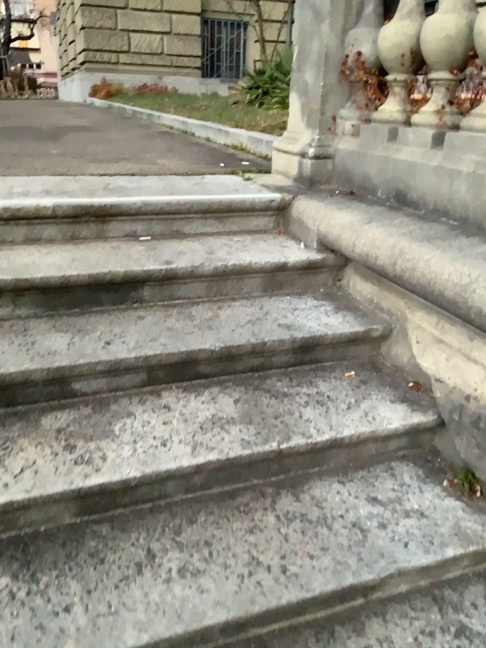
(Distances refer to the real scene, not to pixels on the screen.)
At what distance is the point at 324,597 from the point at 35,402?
895mm

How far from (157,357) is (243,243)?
0.69 meters

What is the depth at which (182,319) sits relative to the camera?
172 cm

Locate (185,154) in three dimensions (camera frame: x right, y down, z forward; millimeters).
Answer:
(-365, -1036, 3410)

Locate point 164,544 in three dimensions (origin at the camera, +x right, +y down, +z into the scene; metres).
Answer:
(-0.18, 0.52, 1.23)

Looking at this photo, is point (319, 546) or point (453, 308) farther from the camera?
point (453, 308)

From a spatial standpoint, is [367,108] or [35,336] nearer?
[35,336]

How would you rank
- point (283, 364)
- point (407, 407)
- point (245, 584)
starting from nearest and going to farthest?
point (245, 584) < point (407, 407) < point (283, 364)

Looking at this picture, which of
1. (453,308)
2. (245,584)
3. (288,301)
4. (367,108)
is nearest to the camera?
(245,584)

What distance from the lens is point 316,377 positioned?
169cm

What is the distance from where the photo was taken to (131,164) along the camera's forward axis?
2998 mm

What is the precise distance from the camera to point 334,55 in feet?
7.15

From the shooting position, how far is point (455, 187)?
1.60 metres

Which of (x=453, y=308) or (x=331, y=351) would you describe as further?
(x=331, y=351)

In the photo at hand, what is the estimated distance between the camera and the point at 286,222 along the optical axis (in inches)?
85.0

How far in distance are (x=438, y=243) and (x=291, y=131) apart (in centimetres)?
123

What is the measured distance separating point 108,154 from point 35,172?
0.64 meters

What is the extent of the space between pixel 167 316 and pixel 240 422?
1.54 feet

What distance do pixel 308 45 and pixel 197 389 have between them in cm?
157

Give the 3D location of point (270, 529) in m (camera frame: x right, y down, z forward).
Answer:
(0.07, 0.51, 1.29)

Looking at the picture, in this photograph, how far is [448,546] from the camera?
1258 millimetres

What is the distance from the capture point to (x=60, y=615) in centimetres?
106

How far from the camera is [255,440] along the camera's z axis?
1.38 meters
